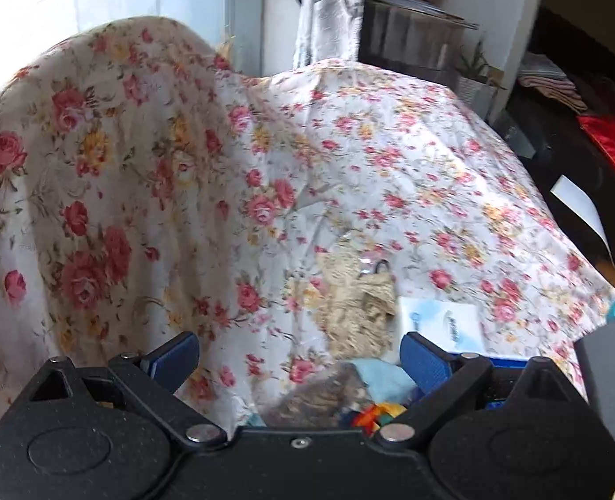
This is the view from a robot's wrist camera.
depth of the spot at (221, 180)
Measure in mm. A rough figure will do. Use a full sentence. From the lens, the spot at (221, 180) is about 269 millimeters away.
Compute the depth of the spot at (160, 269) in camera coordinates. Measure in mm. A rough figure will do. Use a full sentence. The spot at (160, 269) has a depth from the camera of 186 millimeters.
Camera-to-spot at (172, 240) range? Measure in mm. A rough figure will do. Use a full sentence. The z-distance from the camera to the spot at (172, 240) is 200 millimeters.
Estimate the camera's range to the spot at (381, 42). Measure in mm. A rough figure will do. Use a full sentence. The spot at (381, 42) has a depth from the camera of 653 millimeters.
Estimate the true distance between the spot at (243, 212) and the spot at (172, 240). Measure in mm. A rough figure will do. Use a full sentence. The straight-line distance between the spot at (243, 212) and the spot at (172, 240) is 89 millimeters.
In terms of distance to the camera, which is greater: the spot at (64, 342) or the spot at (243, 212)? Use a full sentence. Of the spot at (64, 342) and the spot at (243, 212), the one with the larger depth is the spot at (243, 212).
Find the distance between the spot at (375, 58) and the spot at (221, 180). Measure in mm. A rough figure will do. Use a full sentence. The Euclidean distance from the spot at (375, 58) to the spot at (221, 180) measures 631 millimeters.
